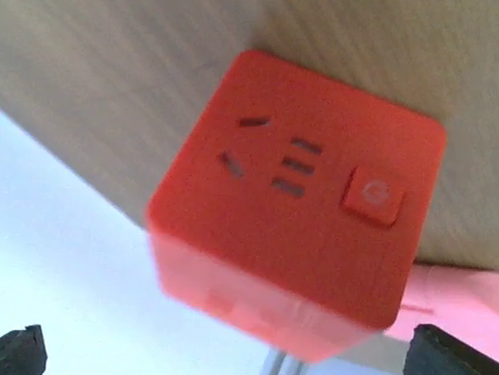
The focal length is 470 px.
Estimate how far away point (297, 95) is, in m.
0.118
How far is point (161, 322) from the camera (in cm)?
34.8
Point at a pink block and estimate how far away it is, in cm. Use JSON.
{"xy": [474, 304], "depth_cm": 16.3}
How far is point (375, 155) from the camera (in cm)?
11.2
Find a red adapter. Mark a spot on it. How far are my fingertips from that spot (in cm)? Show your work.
Where the fingertips would meet: pixel (223, 354), depth: about 9.5 cm
Red adapter: pixel (287, 207), depth: about 10.3 cm
Ahead = object depth - fingertip depth = 10.3 - 9.5 = 0.8 cm
Right of the fingertips: about 1.4 cm
Down from the fingertips: about -3.0 cm
Total distance = sqrt(ahead^2 + right^2 + down^2) = sqrt(0.8^2 + 1.4^2 + (-3.0)^2) = 3.4 cm
